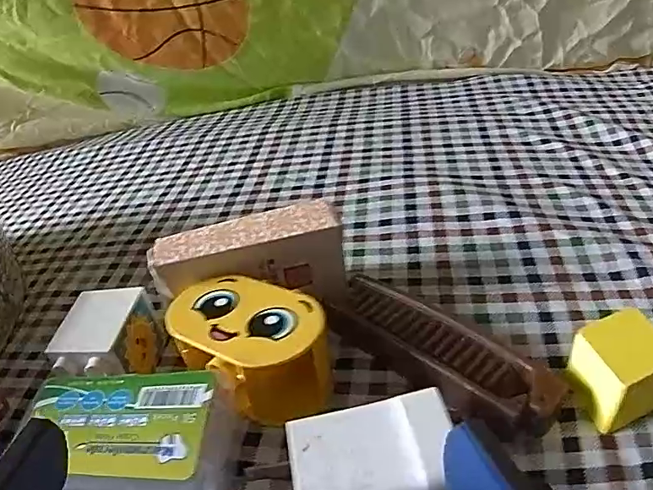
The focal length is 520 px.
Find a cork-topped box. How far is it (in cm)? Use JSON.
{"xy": [247, 240], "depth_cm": 20.2}
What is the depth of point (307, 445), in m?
0.14
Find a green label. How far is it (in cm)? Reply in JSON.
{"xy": [138, 443], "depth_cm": 15.0}
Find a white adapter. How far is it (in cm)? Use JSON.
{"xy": [366, 468], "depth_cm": 13.3}
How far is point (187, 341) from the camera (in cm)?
17.6
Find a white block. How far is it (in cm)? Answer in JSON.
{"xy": [104, 329], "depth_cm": 19.4}
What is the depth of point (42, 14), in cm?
40.8
